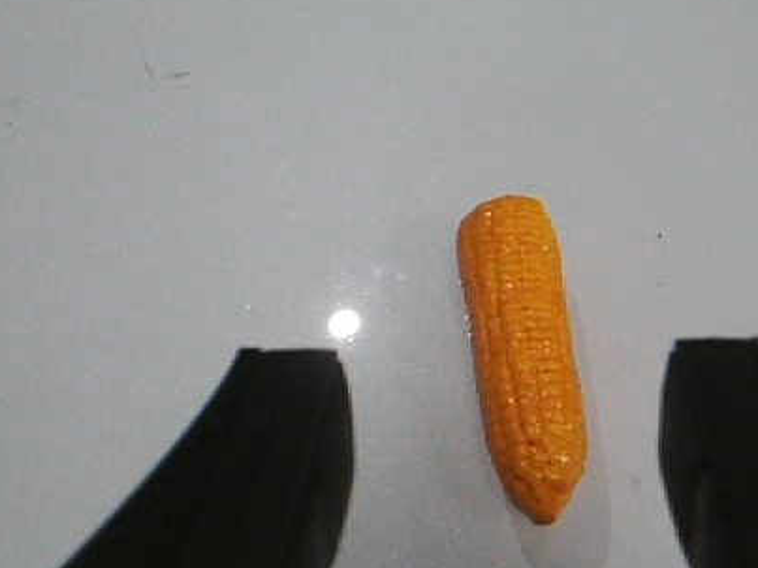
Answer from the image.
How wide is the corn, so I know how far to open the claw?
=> Roughly 1.5 in.
